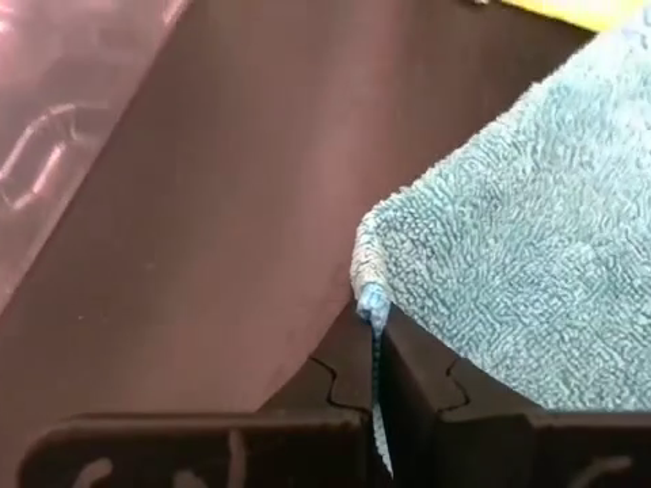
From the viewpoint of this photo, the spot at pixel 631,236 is 0.130 m away.
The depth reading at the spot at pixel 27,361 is 0.130 m.
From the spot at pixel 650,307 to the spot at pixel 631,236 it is 0.021 m.
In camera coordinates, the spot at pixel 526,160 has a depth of 0.134 m.
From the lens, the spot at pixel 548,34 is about 0.170 m away.
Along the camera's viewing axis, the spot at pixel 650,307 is 0.125 m out.
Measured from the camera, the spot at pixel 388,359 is 0.084 m away.
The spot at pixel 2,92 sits 0.165 m from the camera.
